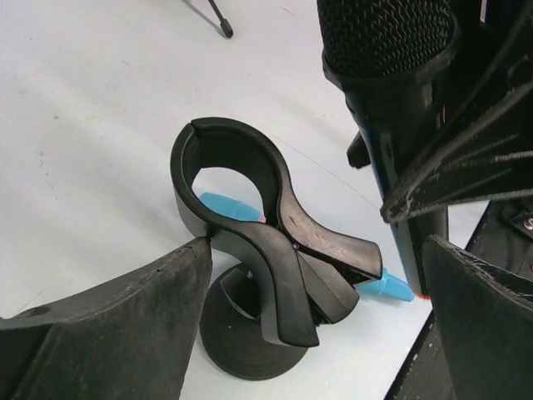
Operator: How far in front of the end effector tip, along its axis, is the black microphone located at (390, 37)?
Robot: 3.2 centimetres.
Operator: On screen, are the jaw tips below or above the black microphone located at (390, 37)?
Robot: Below.
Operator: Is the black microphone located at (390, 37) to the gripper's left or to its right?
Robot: Right.
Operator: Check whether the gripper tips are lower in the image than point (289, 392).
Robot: No.
